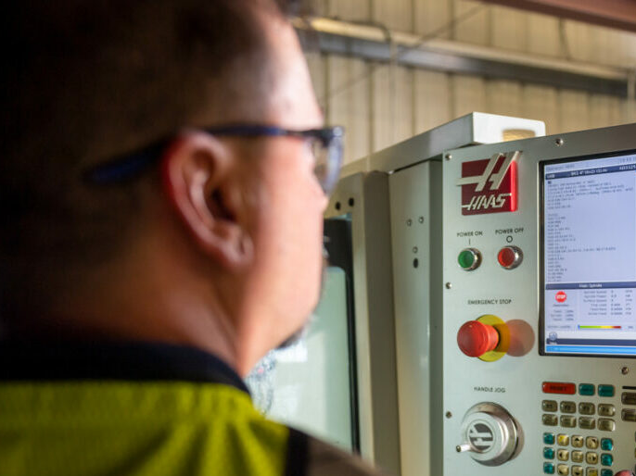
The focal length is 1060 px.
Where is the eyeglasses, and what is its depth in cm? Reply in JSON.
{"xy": [154, 151], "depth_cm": 72.0}
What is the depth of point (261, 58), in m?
0.761
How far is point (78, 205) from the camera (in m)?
0.715
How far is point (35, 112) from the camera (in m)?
0.714
